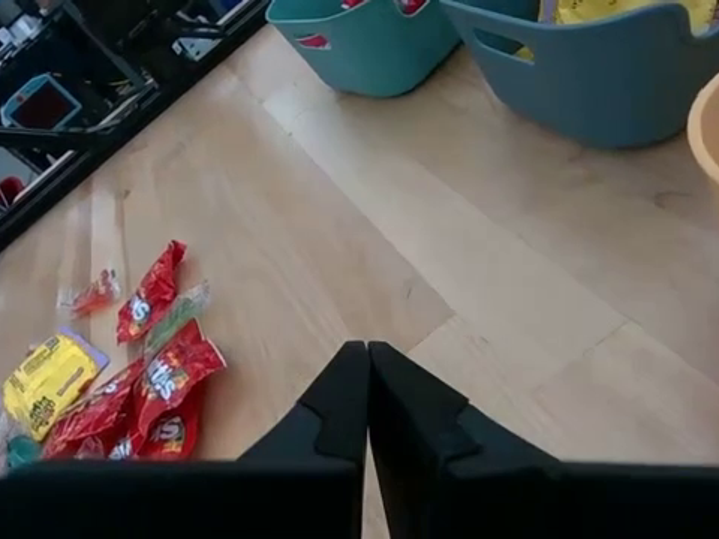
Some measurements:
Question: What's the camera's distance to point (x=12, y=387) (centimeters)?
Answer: Its depth is about 35.7 centimeters.

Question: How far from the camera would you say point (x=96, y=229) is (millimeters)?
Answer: Roughly 519 millimeters.

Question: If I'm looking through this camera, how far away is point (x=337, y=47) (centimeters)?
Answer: Point (x=337, y=47) sits about 34.6 centimeters away.

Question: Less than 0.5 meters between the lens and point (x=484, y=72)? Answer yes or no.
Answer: Yes.

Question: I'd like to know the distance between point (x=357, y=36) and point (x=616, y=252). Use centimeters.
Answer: Just about 21.8 centimeters.

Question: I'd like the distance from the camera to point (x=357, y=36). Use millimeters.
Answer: 327 millimeters, roughly.

